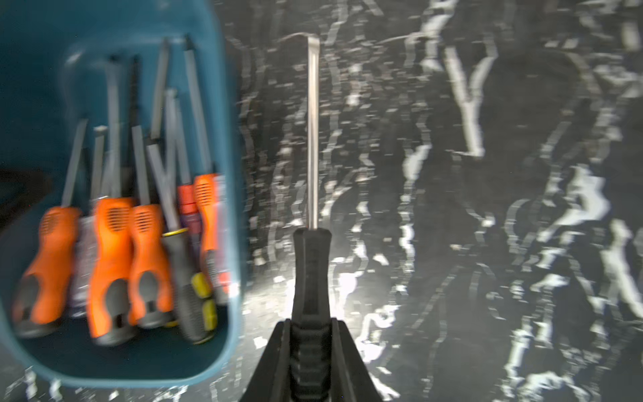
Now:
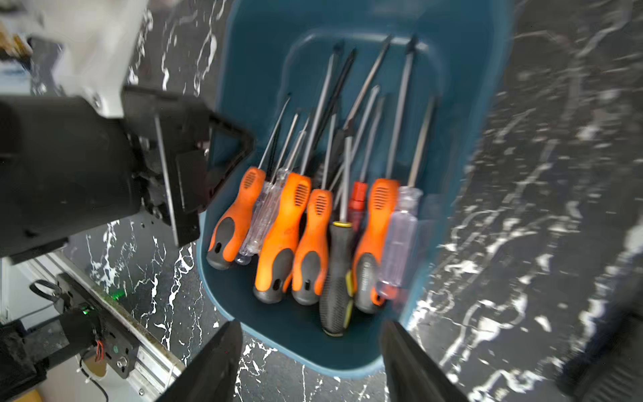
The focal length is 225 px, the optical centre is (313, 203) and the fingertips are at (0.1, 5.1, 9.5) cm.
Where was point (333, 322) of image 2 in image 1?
[196, 330]
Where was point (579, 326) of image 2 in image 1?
[402, 251]
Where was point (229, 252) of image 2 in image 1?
[44, 312]
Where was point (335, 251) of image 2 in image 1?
[174, 261]
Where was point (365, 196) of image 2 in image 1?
[193, 197]
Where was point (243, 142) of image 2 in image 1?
[25, 184]
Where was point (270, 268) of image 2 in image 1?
[102, 307]
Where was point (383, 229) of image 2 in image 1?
[214, 222]
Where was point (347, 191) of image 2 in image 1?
[171, 198]
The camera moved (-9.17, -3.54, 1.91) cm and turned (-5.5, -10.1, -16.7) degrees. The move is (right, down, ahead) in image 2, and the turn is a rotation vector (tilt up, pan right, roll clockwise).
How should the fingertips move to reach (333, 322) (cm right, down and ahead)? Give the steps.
Same point in image 1: (196, 330)
Lens distortion: small
With the camera's turn undone = (196, 330) rotated by (5.5, 10.1, 16.7) degrees = (221, 266)
Disparity in x = 221 - 333 = -112 px
Pixels from centre = 221 - 313 = -92 px
Depth = (focal length · move right - pixels from centre · move ahead) / disparity = (225 · (-9.17) - (-92) · 1.91) / (-112) = (-2063.25 - (-175.72)) / (-112) = -1887.53 / (-112) = 16.9 cm
Right of the camera ≈ 1.5 cm
Down from the camera ≈ 8.2 cm
From the fingertips = (right, down, depth) - fingertips = (1.5, 8.2, 16.9) - (0.1, 5.1, 9.5) = (1.4, 3.1, 7.4) cm
Between the fingers? no
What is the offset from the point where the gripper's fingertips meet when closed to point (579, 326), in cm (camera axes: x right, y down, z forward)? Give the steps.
Same point in image 1: (402, 251)
Lens distortion: small
With the camera's turn undone = (402, 251) rotated by (5.5, 10.1, 16.7) degrees = (432, 263)
Disparity in x = 432 - 579 = -147 px
Pixels from centre = 432 - 313 = 119 px
Depth = (focal length · move right - pixels from centre · move ahead) / disparity = (225 · (-9.17) - 119 · 1.91) / (-147) = (-2063.25 - 227.29) / (-147) = -2290.54 / (-147) = 15.6 cm
Right of the camera ≈ 18.5 cm
Down from the camera ≈ 7.9 cm
From the fingertips = (right, down, depth) - fingertips = (18.5, 7.9, 15.6) - (0.1, 5.1, 9.5) = (18.4, 2.8, 6.1) cm
Between the fingers? no
